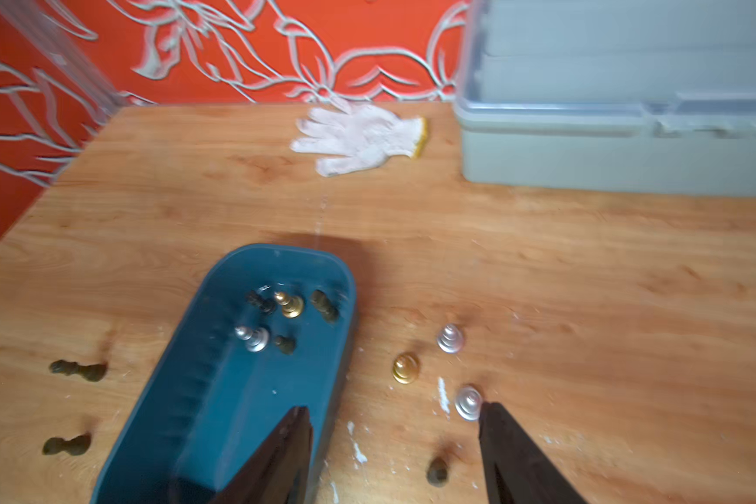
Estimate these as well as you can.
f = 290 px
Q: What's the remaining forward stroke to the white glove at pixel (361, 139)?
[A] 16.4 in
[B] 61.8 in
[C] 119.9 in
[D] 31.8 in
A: A
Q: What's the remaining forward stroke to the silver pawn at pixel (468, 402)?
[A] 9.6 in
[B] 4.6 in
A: B
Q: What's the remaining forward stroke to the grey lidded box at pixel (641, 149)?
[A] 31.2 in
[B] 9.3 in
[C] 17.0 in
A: B
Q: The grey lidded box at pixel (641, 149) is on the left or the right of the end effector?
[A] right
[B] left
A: A
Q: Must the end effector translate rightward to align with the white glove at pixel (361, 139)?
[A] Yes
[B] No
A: B
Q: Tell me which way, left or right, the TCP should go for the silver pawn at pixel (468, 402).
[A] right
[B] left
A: A
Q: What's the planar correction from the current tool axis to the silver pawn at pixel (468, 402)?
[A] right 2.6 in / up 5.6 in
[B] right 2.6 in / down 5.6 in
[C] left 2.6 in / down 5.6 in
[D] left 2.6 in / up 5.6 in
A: B
